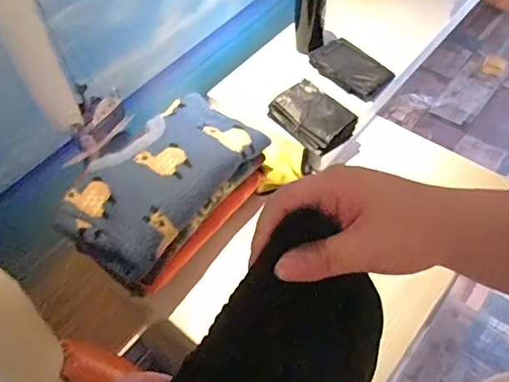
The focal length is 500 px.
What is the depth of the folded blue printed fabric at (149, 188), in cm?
84.7
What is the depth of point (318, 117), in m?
0.996
